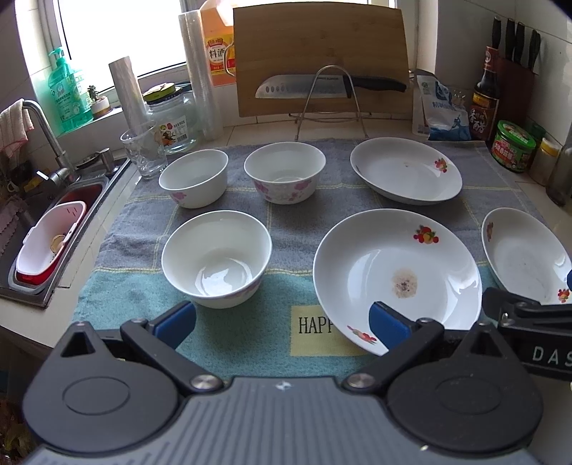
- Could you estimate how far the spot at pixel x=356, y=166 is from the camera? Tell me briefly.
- The spot at pixel x=356, y=166 sits 38.1 centimeters from the camera.
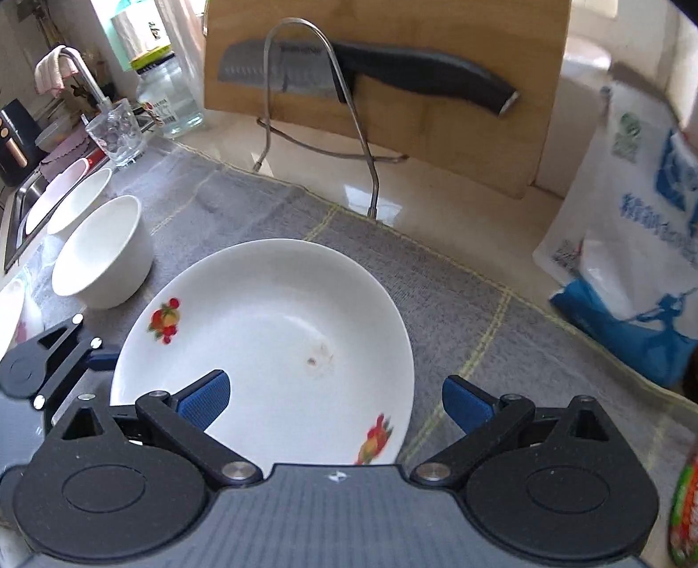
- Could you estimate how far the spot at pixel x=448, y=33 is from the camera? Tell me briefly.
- The spot at pixel x=448, y=33 sits 14.9 centimeters from the camera.
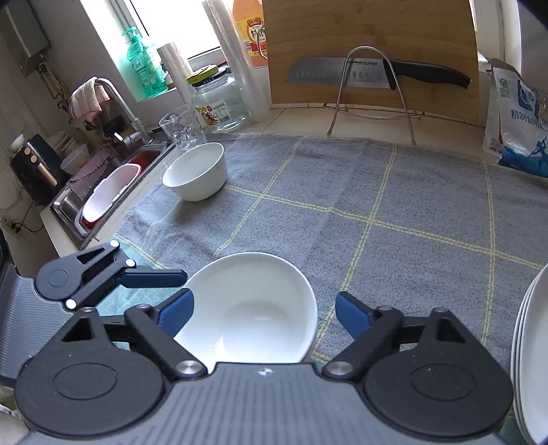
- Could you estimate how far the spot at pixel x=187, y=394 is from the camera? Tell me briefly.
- The spot at pixel x=187, y=394 sits 4.5 centimeters from the camera.
